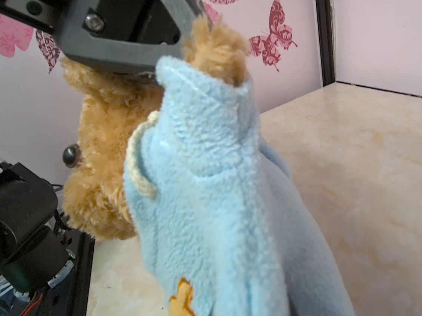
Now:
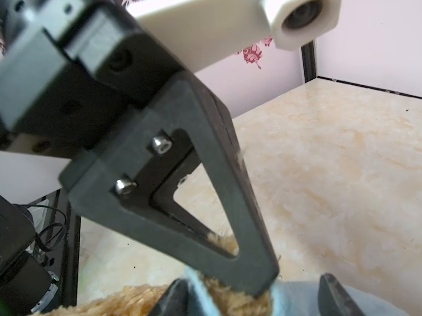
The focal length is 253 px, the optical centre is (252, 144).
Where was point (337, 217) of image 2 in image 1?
[352, 211]
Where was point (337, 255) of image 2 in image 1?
[351, 248]
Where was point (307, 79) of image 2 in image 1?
[325, 83]
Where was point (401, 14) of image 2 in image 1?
out of view
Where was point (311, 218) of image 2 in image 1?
[325, 211]
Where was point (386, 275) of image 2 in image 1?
[403, 269]
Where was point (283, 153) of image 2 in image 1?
[298, 150]
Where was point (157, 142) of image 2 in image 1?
moved
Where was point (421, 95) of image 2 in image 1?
out of view
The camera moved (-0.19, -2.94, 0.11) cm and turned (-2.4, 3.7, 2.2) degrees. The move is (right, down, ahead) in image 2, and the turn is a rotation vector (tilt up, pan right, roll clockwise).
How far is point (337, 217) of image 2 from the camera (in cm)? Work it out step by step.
In image 1: (352, 211)
Lens distortion: small, but non-square pixels can throw off triangulation
Depth ≈ 34.7 cm
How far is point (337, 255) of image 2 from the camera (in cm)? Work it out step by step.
In image 1: (351, 248)
Lens distortion: small, but non-square pixels can throw off triangulation
Depth ≈ 30.1 cm
